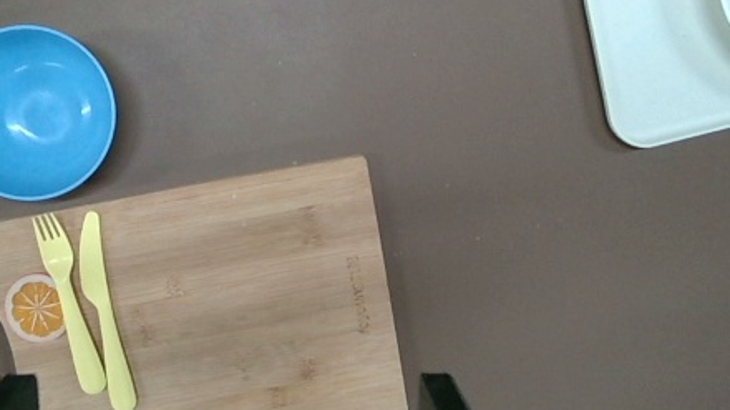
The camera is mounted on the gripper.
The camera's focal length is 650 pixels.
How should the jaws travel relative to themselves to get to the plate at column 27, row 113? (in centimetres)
left: 19; up: 6; forward: 37
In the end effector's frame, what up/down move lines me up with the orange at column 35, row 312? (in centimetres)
down: 11
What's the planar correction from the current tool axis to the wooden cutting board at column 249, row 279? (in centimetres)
left: 1; down: 9
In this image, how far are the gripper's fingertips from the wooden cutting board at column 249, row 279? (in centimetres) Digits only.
38
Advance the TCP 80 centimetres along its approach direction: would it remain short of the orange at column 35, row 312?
no
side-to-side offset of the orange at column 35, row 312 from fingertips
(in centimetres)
left: 19
